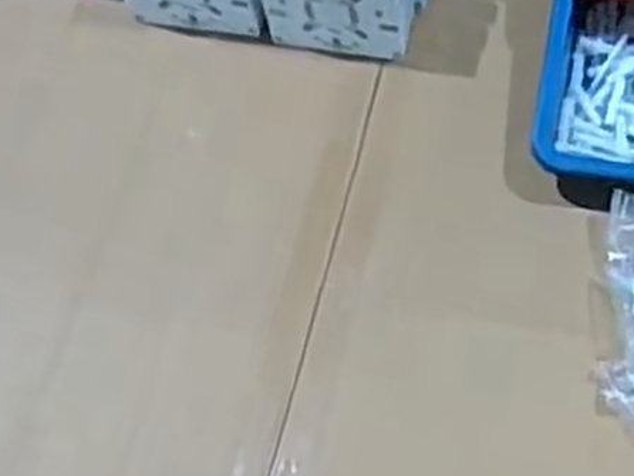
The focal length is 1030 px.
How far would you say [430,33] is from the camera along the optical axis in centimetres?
63.5

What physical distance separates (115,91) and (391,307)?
9.48 inches

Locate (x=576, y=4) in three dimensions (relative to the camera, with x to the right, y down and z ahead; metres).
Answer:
(0.150, -0.135, 0.580)

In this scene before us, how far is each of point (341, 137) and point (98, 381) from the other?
0.198 meters

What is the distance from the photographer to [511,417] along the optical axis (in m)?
0.525

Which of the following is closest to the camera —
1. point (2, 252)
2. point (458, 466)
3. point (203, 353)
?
point (458, 466)

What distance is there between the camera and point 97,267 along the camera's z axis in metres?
0.621

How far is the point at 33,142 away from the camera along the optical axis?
66.7 cm

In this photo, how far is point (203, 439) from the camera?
1.806ft

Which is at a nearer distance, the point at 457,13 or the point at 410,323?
the point at 410,323

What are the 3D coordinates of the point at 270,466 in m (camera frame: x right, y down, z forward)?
(-0.023, 0.117, 0.533)

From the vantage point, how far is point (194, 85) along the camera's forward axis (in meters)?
0.655

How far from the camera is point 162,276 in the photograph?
607 mm

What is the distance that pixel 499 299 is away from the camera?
554 millimetres

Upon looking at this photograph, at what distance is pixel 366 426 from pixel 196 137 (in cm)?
21.8

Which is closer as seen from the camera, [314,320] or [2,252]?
[314,320]

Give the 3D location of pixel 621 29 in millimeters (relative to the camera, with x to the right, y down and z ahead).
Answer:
(178, -122, 583)

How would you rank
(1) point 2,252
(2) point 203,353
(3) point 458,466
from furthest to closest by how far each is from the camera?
1. (1) point 2,252
2. (2) point 203,353
3. (3) point 458,466

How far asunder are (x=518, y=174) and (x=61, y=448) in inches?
11.66

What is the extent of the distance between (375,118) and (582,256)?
151 mm

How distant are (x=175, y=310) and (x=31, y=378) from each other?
0.291 ft

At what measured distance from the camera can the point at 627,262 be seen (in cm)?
53.4

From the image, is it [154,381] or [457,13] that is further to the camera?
[457,13]
